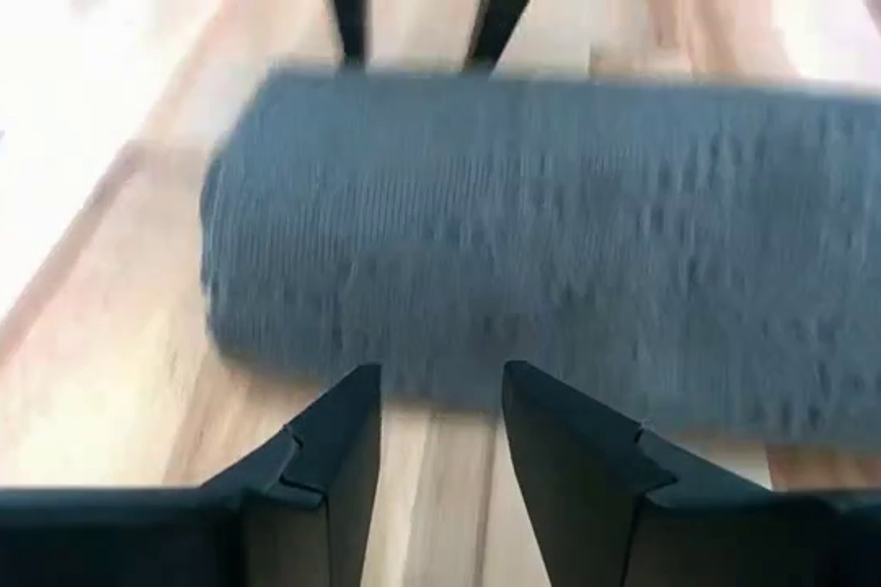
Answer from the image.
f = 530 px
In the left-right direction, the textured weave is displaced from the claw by 0.047 metres to the right.
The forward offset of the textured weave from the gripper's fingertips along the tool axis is 0.022 metres.
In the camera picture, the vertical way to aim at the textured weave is up.
